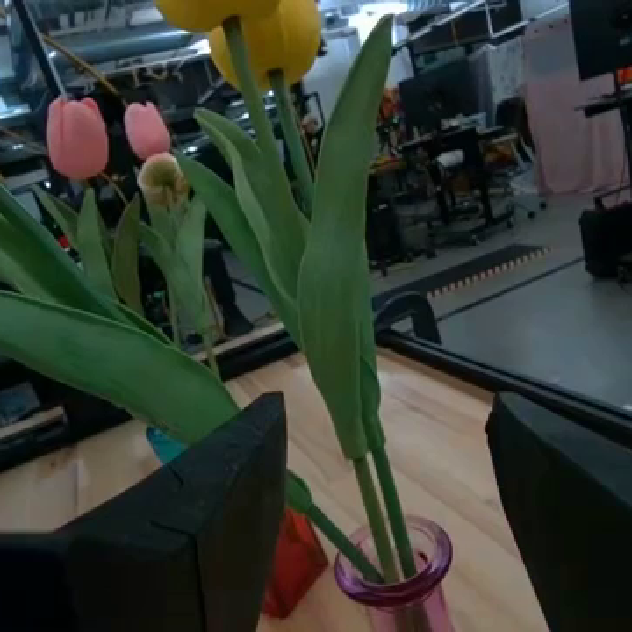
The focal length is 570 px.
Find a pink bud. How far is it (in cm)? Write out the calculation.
Location: (76, 134)
Edges: (78, 100), (78, 179)
Size in pixels = 179 - 100 = 79 px
True size ≈ 4.7 cm
Depth = focal length × true size / size in pixels = 570 × 4.7 / 79 = 33.9 cm
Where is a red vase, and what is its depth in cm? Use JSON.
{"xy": [297, 559], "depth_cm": 35.5}
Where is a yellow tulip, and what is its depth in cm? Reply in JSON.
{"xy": [283, 34], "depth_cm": 16.2}
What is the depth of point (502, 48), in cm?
519.6
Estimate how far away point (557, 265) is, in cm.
352.1
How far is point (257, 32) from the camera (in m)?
0.161
